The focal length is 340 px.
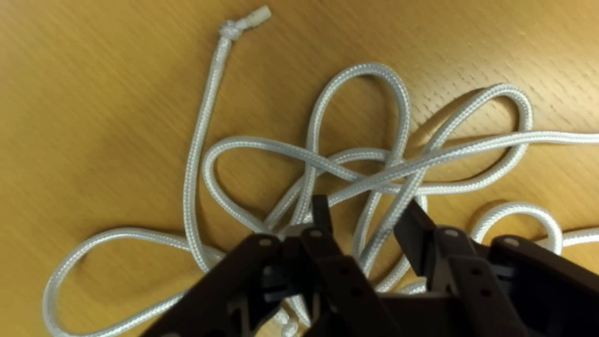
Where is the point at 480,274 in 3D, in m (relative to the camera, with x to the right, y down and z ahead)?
(0.050, 0.029, 0.096)

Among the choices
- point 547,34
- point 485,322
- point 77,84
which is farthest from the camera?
point 77,84

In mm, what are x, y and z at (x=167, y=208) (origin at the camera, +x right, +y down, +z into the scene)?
(-80, 23, 205)

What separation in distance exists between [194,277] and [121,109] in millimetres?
109

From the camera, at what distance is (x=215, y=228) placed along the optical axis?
204 mm

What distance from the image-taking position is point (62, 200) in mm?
211

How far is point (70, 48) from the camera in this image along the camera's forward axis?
20.0cm

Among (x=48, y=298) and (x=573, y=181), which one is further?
(x=48, y=298)

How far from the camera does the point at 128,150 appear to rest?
0.667 ft

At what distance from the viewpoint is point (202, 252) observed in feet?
0.660

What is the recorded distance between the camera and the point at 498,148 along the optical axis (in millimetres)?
176

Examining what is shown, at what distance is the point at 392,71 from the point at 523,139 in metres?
0.075

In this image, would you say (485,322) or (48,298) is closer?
(485,322)

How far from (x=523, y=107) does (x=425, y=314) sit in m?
0.139

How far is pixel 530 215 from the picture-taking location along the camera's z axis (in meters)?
0.182

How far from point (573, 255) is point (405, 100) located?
0.124 meters

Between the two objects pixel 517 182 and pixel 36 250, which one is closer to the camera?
pixel 517 182

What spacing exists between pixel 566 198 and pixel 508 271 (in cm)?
10.2

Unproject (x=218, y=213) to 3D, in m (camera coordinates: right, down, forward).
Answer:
(-0.049, 0.026, 0.203)

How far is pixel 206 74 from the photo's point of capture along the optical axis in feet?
0.637

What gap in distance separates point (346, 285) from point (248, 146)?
0.116 meters

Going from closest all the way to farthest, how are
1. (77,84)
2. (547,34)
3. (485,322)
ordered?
(485,322) → (547,34) → (77,84)

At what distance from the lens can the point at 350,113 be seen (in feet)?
0.621
